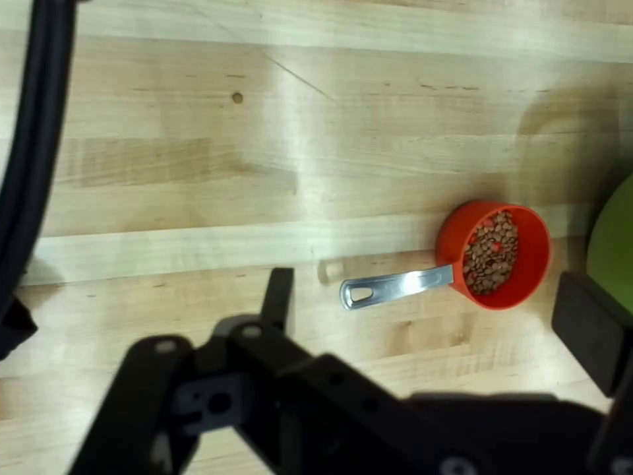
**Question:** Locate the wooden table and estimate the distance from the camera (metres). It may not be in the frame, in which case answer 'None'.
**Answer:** (180,197), 0.287m

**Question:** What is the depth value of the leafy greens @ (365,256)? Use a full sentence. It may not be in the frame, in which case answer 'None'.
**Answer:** None

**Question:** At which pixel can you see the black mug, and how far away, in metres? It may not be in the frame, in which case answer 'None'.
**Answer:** None

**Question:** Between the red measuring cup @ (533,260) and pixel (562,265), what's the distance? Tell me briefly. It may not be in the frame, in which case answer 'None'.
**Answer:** Straight-line distance, the red measuring cup @ (533,260) to pixel (562,265): 0.058m.

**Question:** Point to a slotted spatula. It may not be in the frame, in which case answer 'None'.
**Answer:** None

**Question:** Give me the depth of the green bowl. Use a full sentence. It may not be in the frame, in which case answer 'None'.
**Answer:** Looking through the camera, the green bowl is about 0.308m away.

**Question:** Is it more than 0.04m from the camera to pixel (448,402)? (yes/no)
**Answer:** Yes

